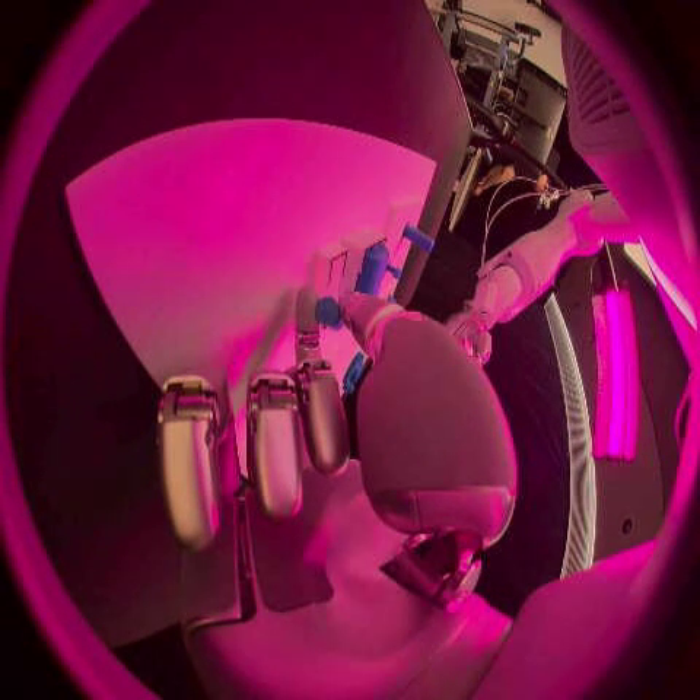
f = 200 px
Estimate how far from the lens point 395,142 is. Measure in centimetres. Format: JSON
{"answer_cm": 13.3}
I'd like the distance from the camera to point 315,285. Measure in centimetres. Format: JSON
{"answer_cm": 14.1}
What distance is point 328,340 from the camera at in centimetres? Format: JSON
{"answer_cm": 21.8}
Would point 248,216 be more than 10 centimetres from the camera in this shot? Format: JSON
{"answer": false}
